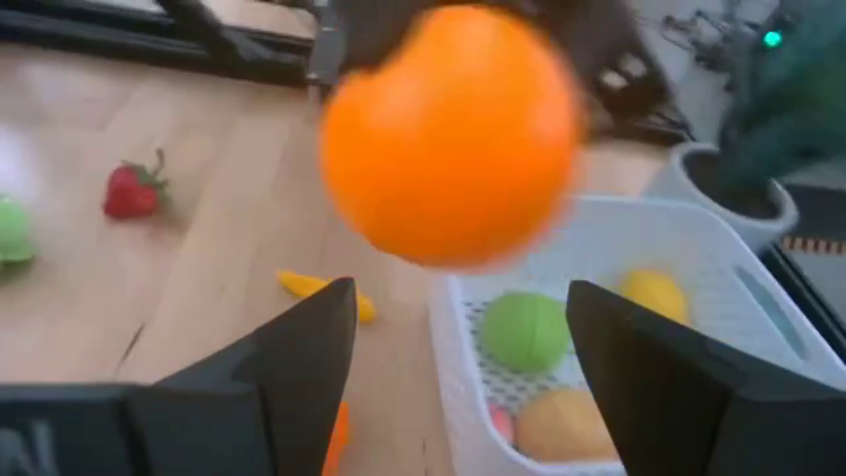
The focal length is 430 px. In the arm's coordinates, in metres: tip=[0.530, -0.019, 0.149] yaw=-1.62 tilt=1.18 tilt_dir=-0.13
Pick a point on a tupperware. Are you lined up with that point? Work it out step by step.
Tupperware: pixel (740, 304)
Going straight down, the gripper lands at: (463, 306)
Gap right in the image ~ 0.210 m
Gap up in the image ~ 0.096 m
Image right, in the arm's axes = (cos(yaw), sin(yaw)) = (cos(-1.62), sin(-1.62)) = (-0.049, -0.999)
Image up, in the arm's axes = (-sin(yaw), cos(yaw)) = (0.999, -0.049)
Move = gap right * image right + gap up * image up = 0.210 * (-0.049, -0.999) + 0.096 * (0.999, -0.049) = (0.086, -0.214) m
New position = tip + move = (0.530, -0.019) + (0.086, -0.214) = (0.616, -0.233) m
Length of the move = sqrt(0.086**2 + (-0.214)**2) = 0.231 m
Lined up (within 0.02 m)? 0.231 >= 0.02, so no
